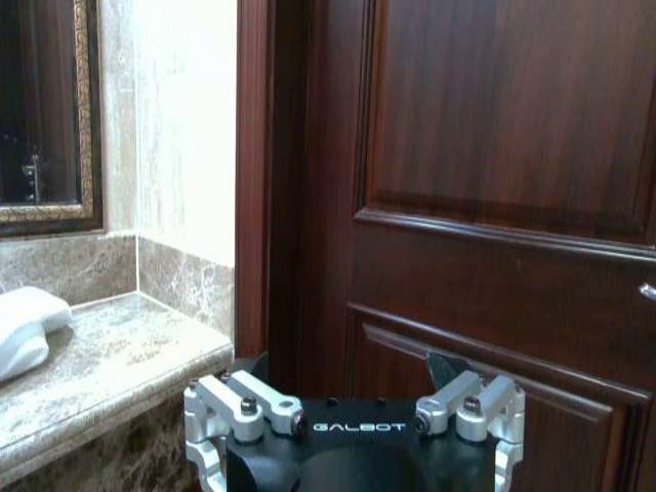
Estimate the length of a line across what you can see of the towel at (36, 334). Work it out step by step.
Physical span ≈ 12.5 cm
Edges: (36, 287), (36, 366)
Apparent span = 366 - 287 = 79 px
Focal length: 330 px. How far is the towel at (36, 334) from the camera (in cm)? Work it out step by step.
Depth = focal length × physical span / apparent span = 330 × 12.5 / 79 = 52.2 cm
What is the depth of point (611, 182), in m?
0.425
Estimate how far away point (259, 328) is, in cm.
63.0
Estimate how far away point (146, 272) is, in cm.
82.3
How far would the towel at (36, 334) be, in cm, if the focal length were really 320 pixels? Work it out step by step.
Depth = focal length × physical span / apparent span = 320 × 12.5 / 79 = 50.6 cm
